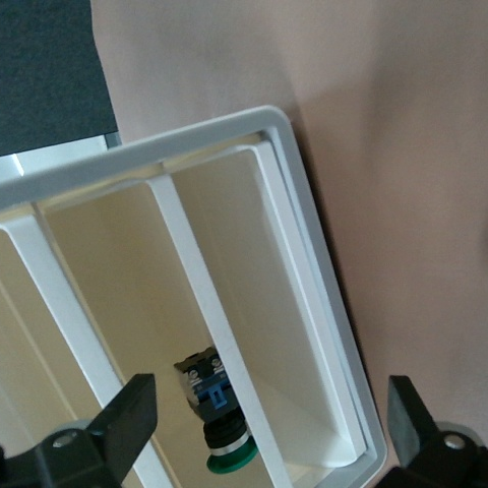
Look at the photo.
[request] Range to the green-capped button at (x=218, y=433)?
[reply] About 28.0 centimetres.
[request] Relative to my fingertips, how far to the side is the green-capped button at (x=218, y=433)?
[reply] Left by 4.6 centimetres.
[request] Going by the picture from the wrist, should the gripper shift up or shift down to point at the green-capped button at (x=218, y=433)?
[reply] Down.
